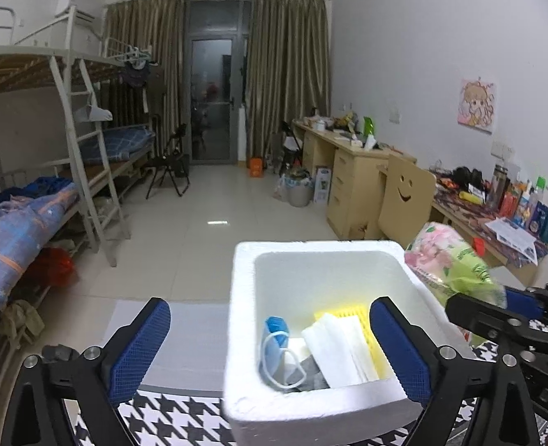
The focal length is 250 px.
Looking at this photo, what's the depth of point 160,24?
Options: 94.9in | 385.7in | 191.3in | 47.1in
94.9in
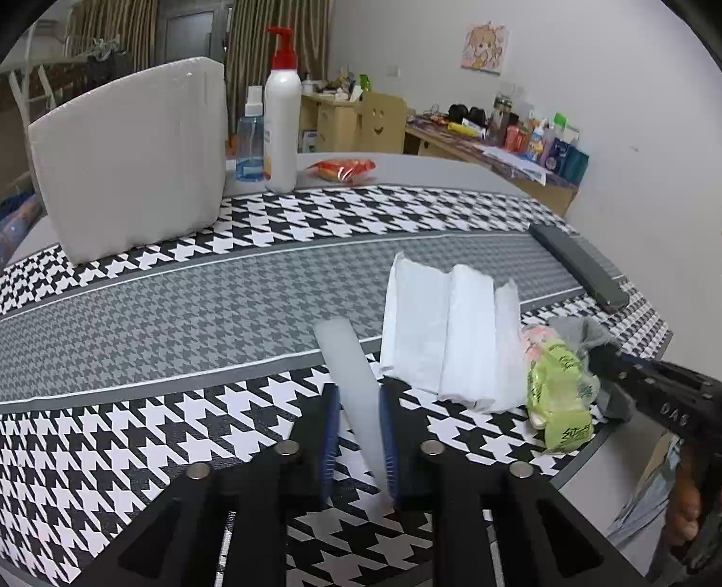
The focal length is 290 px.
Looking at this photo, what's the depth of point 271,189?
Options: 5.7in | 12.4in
12.4in
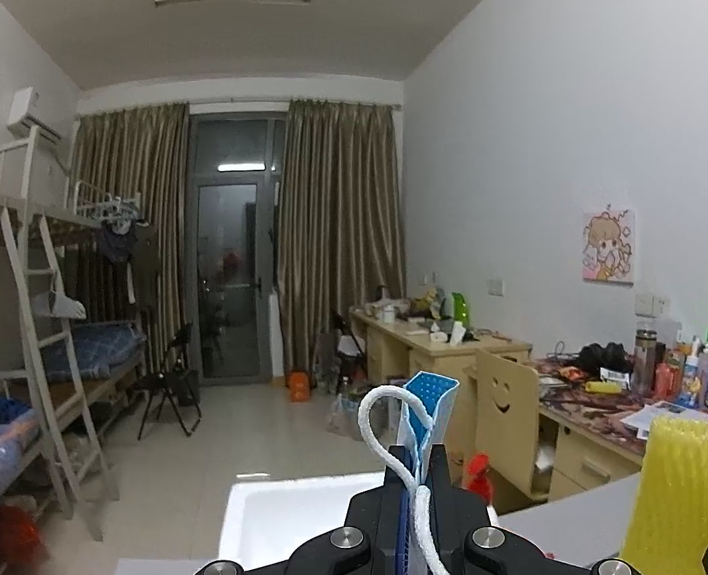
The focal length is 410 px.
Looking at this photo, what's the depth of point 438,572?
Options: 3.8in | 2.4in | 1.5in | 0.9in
2.4in
